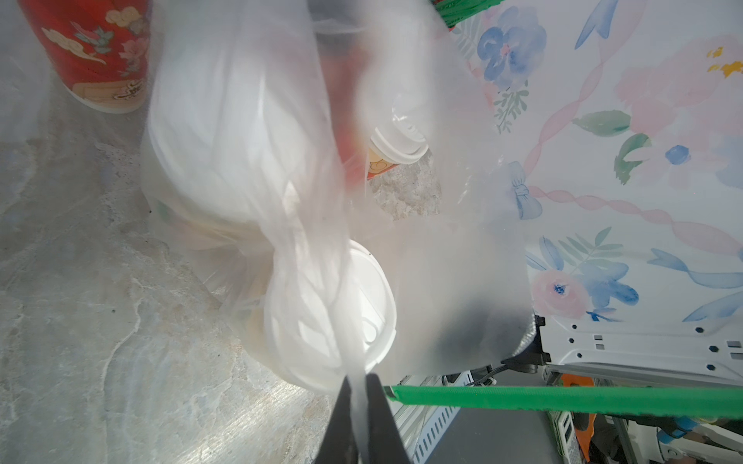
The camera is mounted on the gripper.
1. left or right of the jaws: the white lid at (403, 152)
right
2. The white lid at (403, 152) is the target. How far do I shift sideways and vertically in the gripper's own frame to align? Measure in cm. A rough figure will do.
right 3, up 5
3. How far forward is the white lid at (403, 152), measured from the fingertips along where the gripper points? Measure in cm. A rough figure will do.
17
